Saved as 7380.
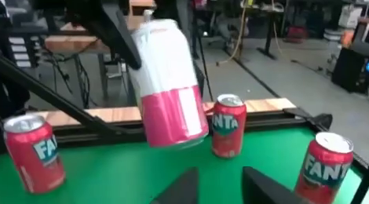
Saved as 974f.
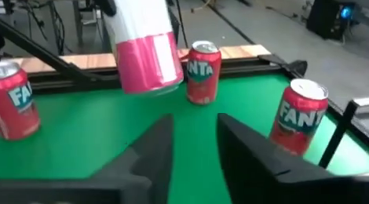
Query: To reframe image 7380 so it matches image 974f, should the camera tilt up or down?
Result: down
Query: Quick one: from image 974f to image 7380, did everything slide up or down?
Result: down
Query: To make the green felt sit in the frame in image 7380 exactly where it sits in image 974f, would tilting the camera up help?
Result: no
